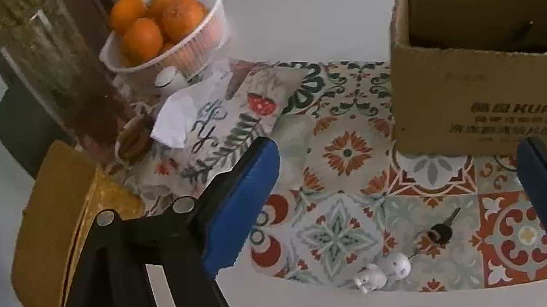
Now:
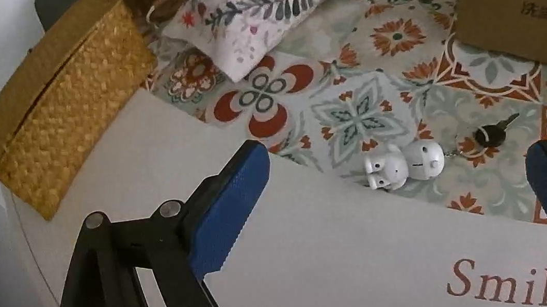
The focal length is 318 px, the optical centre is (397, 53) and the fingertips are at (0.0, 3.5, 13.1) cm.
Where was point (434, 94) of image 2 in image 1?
[390, 205]
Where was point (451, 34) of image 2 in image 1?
[392, 142]
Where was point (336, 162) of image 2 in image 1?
[331, 276]
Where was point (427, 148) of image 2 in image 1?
[396, 262]
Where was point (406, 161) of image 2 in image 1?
[384, 273]
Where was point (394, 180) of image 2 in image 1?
[378, 285]
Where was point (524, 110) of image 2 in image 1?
[464, 203]
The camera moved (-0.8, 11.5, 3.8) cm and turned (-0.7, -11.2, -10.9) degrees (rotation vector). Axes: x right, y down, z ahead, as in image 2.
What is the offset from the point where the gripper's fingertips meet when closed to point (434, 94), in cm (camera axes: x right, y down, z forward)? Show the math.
Match in image 1: (390, 205)
Lens distortion: too large to triangulate
Depth ≈ 25.2 cm
Right of the camera = (x - centre x) · depth / focal length = (434 - 397) · 25.2 / 318 = 2.9 cm
Down from the camera = (y - centre y) · depth / focal length = (94 - 53) · 25.2 / 318 = 3.2 cm
From the fingertips = (right, down, depth) - fingertips = (2.9, 3.2, 25.2) - (0.0, 3.5, 13.1) = (2.9, -0.3, 12.1) cm
Between the fingers? no
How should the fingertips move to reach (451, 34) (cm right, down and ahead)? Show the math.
Match in image 1: (392, 142)
Lens distortion: small
With the camera's turn undone = (392, 142) rotated by (0.7, 11.2, 10.9) degrees = (438, 142)
Parallax in y = 142 - 34 = 108 px
Pixels from centre = 142 - 53 = 89 px
Depth = (focal length · move down - pixels from centre · move ahead) / parallax = (318 · 11.5 - 89 · 3.8) / 108 = (3657 - 338.2) / 108 = 3318.8 / 108 = 30.7 cm
Right of the camera = (x - centre x) · depth / focal length = (451 - 397) · 30.7 / 318 = 5.2 cm
Down from the camera = (y - centre y) · depth / focal length = (34 - 53) · 30.7 / 318 = -1.8 cm
From the fingertips = (right, down, depth) - fingertips = (5.2, -1.8, 30.7) - (0.0, 3.5, 13.1) = (5.2, -5.3, 17.6) cm
Between the fingers? no
